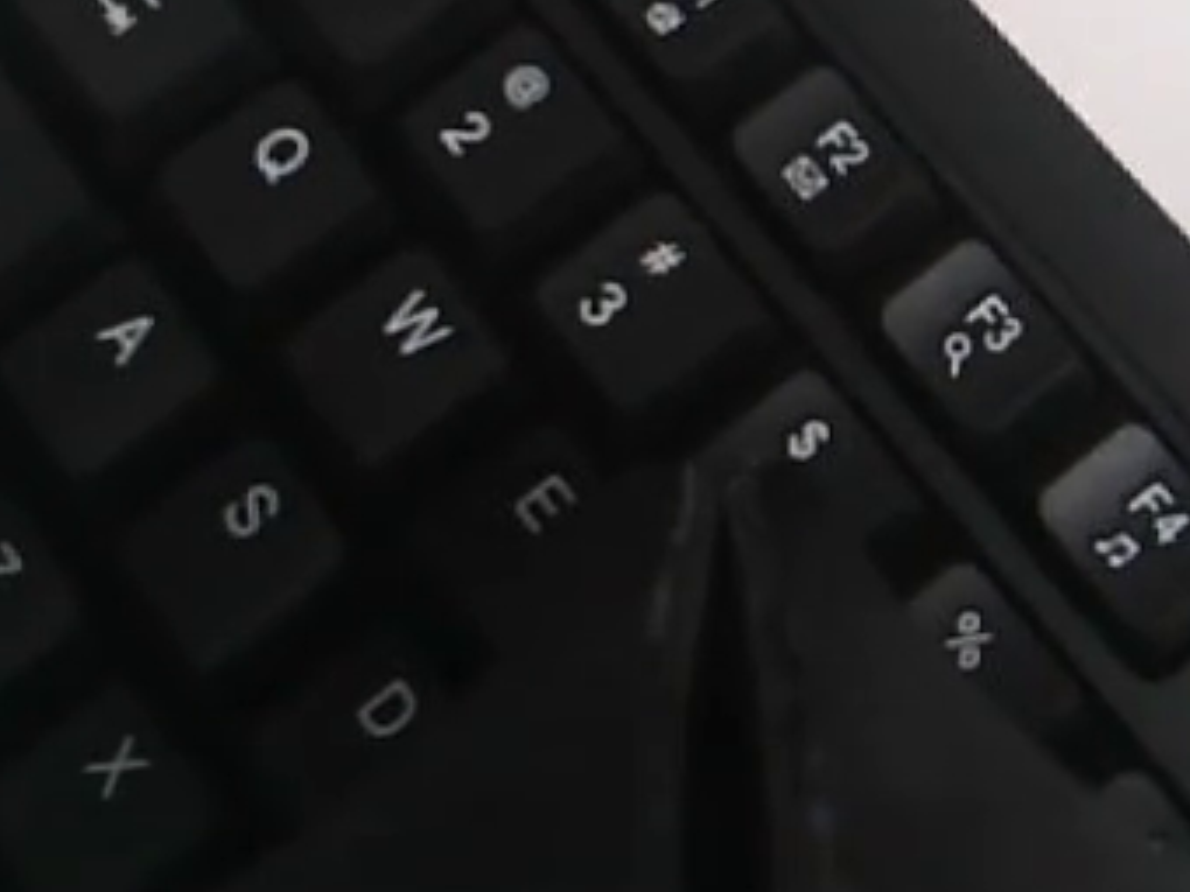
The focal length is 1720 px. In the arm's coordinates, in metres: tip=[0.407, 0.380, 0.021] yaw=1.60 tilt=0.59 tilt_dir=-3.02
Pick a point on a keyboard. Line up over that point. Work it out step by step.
Keyboard: pixel (428, 113)
Where the gripper would land: (720, 671)
Error right in the picture ≈ -0.025 m
Error up in the picture ≈ 0.045 m
Picture right, in the arm's axes = (cos(yaw), sin(yaw)) = (cos(1.60), sin(1.60)) = (-0.029, 1.000)
Picture up, in the arm's axes = (-sin(yaw), cos(yaw)) = (-1.000, -0.029)
Move = error right · picture right + error up · picture up = -0.025 · (-0.029, 1.000) + 0.045 · (-1.000, -0.029) = (-0.044, -0.026) m
Target = tip + move = (0.407, 0.380) + (-0.044, -0.026) = (0.363, 0.354) m
Length of the move = √((-0.044)² + (-0.026)²) = 0.051 m
Lined up before the move (within 0.02 m)? 0.051 ≥ 0.02, so no
